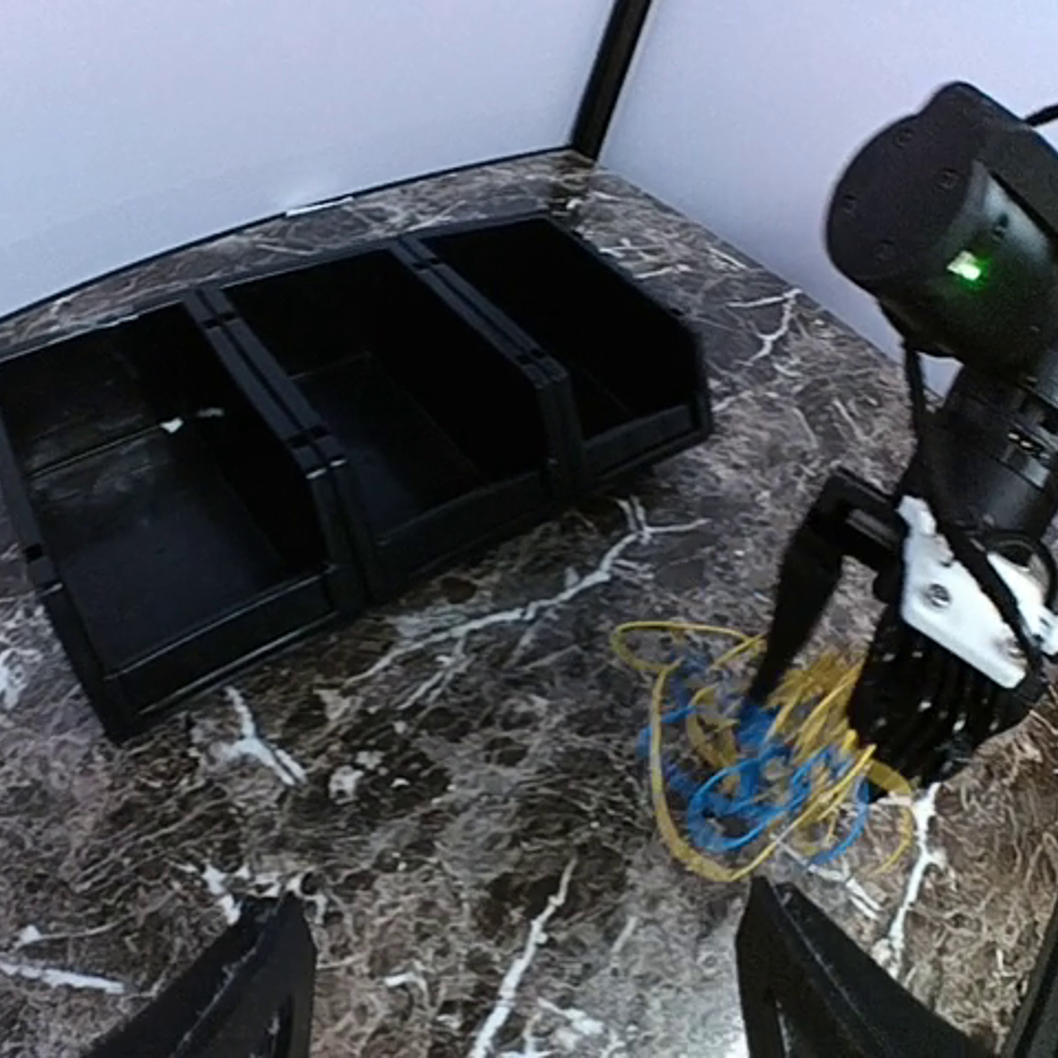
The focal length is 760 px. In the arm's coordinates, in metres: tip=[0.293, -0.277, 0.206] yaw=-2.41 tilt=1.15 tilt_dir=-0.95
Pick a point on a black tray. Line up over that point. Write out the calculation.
Black tray: at (173, 508)
Spot straight below the gripper: (394, 1022)
Offset right in the image ≈ -0.129 m
Offset up in the image ≈ 0.218 m
Image right, in the arm's axes = (cos(yaw), sin(yaw)) = (cos(-2.41), sin(-2.41)) = (-0.744, -0.668)
Image up, in the arm's axes = (-sin(yaw), cos(yaw)) = (0.668, -0.744)
Move = offset right × image right + offset up × image up = -0.129 × (-0.744, -0.668) + 0.218 × (0.668, -0.744) = (0.242, -0.076) m
Target = tip + move = (0.293, -0.277) + (0.242, -0.076) = (0.535, -0.353) m
Length of the move = √(0.242² + (-0.076)²) = 0.254 m
Lined up to begin with (within 0.02 m)? 0.254 ≥ 0.02, so no
